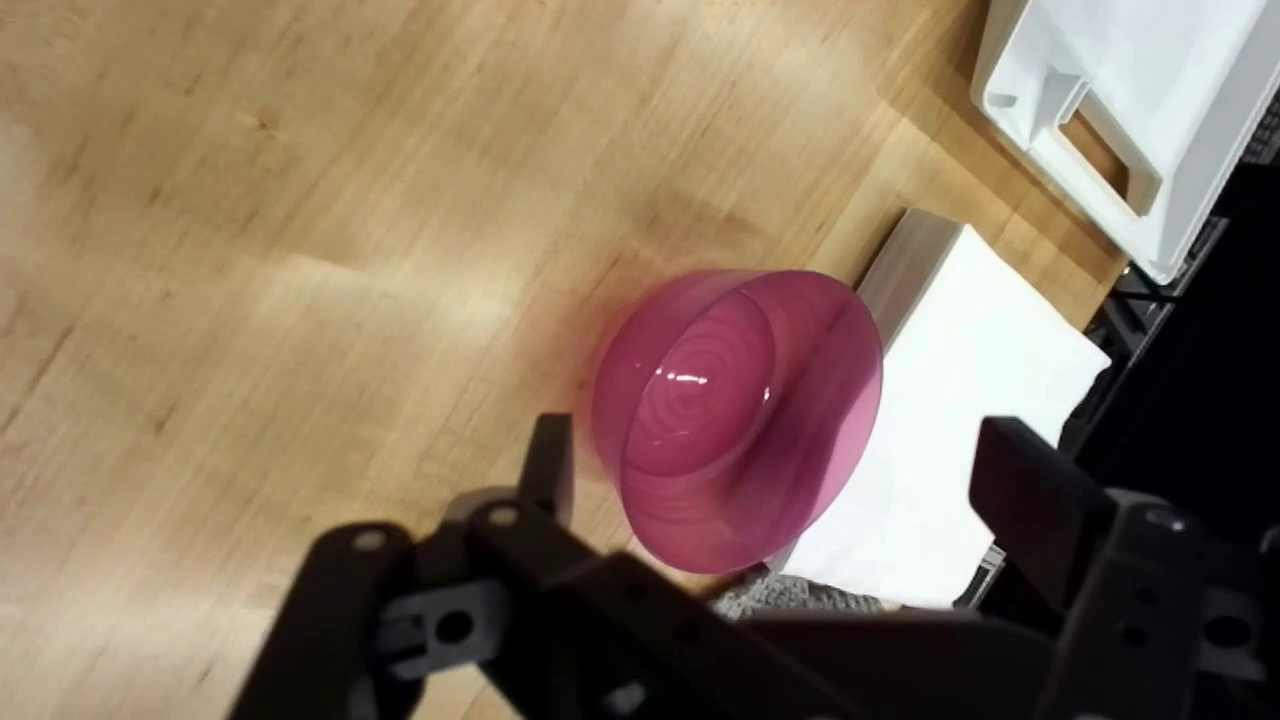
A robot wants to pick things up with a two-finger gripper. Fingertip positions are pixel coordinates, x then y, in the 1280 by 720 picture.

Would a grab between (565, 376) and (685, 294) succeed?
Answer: No

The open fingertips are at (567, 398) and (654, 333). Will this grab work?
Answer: No

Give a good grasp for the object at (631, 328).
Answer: [[568, 307], [679, 358]]

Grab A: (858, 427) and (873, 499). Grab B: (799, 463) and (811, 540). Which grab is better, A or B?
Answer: B

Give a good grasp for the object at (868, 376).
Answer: [[811, 450], [861, 472]]

